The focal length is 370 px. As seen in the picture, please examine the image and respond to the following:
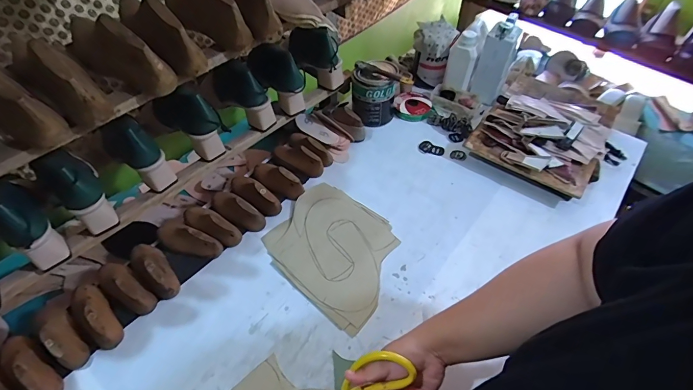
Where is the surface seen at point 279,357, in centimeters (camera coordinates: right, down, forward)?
(-10.8, 26.3, 59.3)

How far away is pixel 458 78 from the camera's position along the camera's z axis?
0.963 metres

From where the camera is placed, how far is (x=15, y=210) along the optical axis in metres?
0.514

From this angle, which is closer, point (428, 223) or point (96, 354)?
point (96, 354)

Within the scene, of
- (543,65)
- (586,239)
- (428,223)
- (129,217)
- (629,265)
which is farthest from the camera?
(543,65)

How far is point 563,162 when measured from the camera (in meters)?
0.789

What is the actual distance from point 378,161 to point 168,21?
50.6cm

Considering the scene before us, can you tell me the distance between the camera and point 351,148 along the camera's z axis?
884 millimetres

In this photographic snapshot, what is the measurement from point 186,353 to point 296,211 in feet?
1.063

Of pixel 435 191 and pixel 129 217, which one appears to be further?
pixel 435 191

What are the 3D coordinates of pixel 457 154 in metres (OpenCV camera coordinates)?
(0.265, -0.096, 0.876)

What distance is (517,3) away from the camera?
3.667 ft

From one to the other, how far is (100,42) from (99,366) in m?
0.506

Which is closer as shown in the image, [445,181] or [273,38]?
[273,38]

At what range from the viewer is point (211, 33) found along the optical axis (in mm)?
602

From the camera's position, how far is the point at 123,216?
0.650 metres

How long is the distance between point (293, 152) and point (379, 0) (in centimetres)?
86.2

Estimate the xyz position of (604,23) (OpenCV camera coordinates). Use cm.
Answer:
(69.4, -46.0, 98.5)

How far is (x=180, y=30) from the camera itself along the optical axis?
20.12 inches

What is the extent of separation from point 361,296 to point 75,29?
0.636 m

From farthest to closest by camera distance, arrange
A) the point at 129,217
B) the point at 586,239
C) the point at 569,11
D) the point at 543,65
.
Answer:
1. the point at 543,65
2. the point at 569,11
3. the point at 129,217
4. the point at 586,239

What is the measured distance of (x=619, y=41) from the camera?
3.263 feet

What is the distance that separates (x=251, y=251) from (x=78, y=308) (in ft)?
0.990
